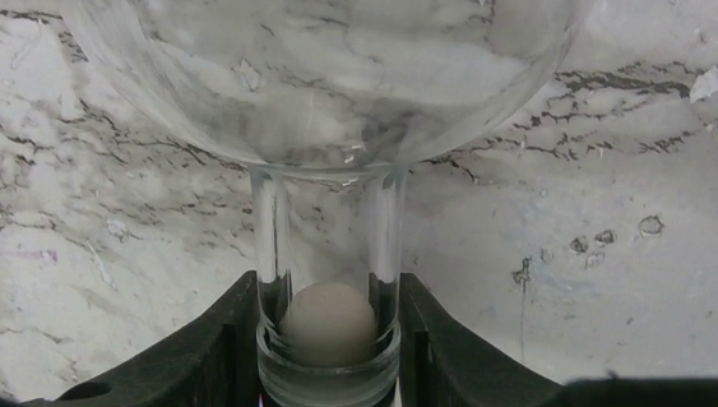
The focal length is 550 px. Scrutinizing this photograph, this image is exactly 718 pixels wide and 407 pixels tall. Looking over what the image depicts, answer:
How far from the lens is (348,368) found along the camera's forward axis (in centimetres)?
12.1

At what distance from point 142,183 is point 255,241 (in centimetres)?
4.3

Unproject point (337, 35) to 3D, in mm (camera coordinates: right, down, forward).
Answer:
(-6, -43, 141)

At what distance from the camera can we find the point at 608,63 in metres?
0.136

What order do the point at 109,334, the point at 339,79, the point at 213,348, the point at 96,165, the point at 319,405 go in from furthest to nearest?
the point at 109,334, the point at 96,165, the point at 339,79, the point at 319,405, the point at 213,348

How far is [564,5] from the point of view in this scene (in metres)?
0.133

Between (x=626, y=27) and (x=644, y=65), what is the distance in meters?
0.010

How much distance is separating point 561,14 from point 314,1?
6.1cm

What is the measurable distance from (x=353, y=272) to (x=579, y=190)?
0.069 m

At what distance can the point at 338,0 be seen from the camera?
13.9 centimetres

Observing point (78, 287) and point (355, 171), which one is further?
point (78, 287)

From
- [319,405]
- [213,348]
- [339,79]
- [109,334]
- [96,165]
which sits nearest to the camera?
[213,348]

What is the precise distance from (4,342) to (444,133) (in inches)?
7.66

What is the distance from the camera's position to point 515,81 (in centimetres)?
13.9

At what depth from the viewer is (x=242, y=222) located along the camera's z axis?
17.4 cm

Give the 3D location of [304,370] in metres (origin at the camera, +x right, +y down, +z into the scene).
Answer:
(-0.012, 0.036, 0.120)

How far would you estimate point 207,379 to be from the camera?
0.082 metres

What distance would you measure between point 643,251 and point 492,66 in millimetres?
66

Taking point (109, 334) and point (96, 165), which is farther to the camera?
point (109, 334)

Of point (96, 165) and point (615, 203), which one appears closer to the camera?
point (615, 203)

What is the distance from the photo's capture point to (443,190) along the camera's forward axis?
15.7cm

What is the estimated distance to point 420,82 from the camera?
14.0 cm

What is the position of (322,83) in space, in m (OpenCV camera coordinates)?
(-0.010, -0.031, 0.146)
